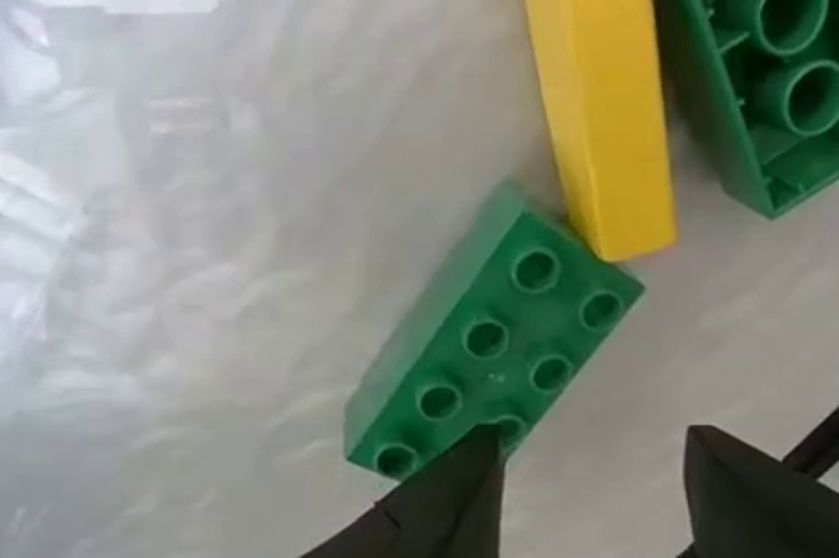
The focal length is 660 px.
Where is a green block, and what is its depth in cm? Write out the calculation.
Pixel: (523, 303)
Edge pixels: (389, 475), (572, 237)
Span in pixels = sqrt((572 - 389)**2 + (475 - 237)**2) = 300 px
True span ~ 6.1 cm
Depth = focal length * true span / span in pixels = 660 * 6.1 / 300 = 13.4 cm
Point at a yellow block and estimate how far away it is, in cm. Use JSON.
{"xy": [591, 15], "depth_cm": 9.6}
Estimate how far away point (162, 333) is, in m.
0.131
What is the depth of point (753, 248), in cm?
15.5
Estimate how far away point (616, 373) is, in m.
0.163
